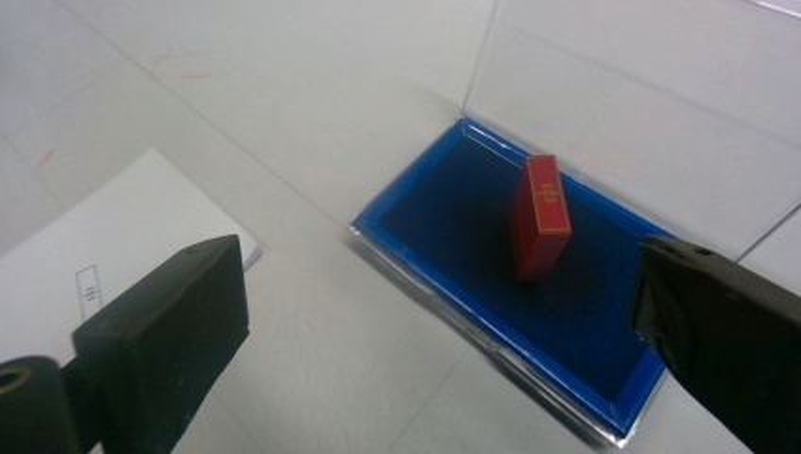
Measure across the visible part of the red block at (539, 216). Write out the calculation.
True size ~ 4.7 cm
Endpoints: (533, 155), (545, 275)
Size in the image = sqrt((545 - 533)**2 + (275 - 155)**2) = 121 px
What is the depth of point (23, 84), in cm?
28.6
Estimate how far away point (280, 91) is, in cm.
25.9
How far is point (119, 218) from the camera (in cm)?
22.1
